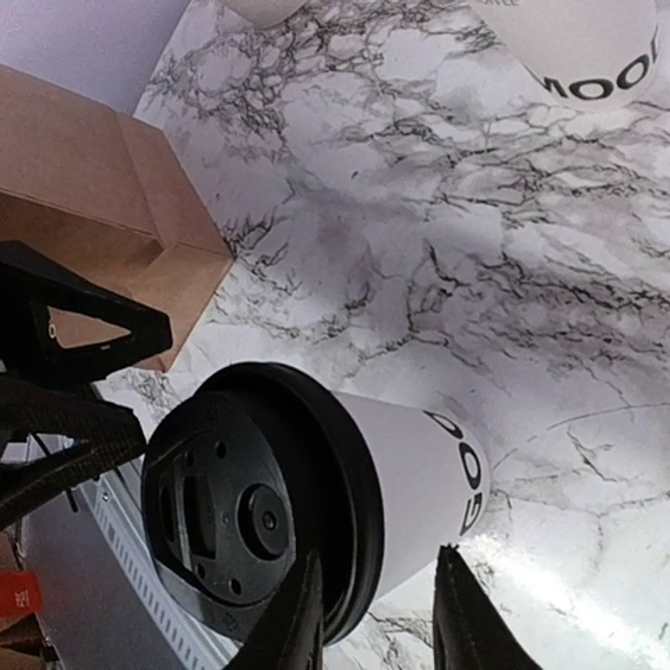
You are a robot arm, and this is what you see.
If the image were cropped to keep only x < width / 2, would the marble located at column 596, row 286 be cut out?
yes
If a grayscale depth render shows close things white and distant things black, which would be blacker, the marble located at column 596, row 286 or the cup located at column 274, row 466?
the marble
Suppose one were moved onto the camera's line of sight to the other, both keeping their distances. Which of the marble located at column 596, row 286 or the cup located at column 274, row 466 would do the blocking?
the cup
Suppose a toy car drives from the marble located at column 596, row 286 straight to the photo's left side. Does it have to cross the middle of the photo?
yes
